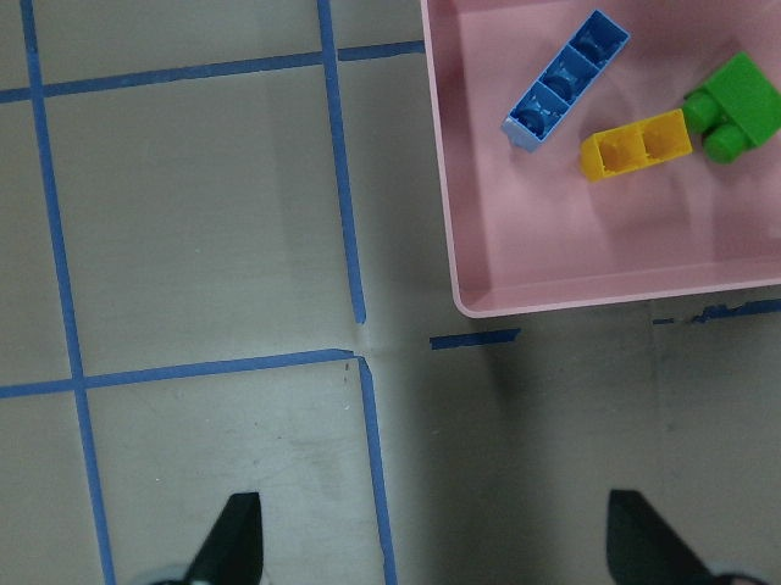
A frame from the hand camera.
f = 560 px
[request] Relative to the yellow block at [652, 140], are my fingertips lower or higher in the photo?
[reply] lower
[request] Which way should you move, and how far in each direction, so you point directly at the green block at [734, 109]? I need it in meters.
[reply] right by 0.240 and up by 0.167
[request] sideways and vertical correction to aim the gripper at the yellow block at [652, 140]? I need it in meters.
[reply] right by 0.179 and up by 0.144
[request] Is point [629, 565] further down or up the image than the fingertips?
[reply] down
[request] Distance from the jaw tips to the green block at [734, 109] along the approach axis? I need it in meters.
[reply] 0.276
